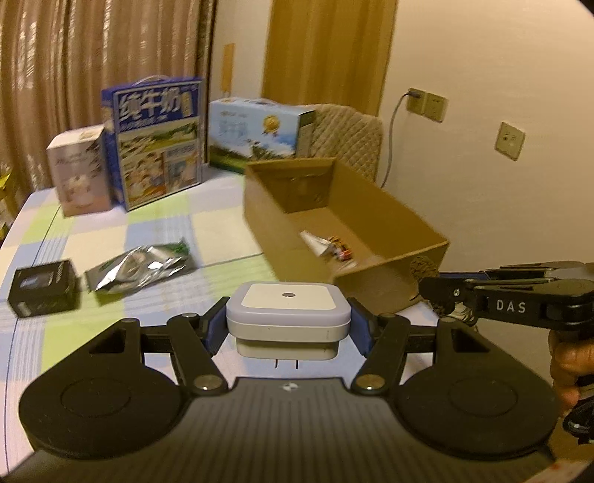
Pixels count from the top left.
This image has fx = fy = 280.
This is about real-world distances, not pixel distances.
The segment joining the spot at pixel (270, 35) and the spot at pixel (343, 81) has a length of 318 mm.
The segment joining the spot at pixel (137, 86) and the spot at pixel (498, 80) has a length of 918 mm.
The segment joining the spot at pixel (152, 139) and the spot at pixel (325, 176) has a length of 391 mm.
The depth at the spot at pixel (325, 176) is 605 mm.
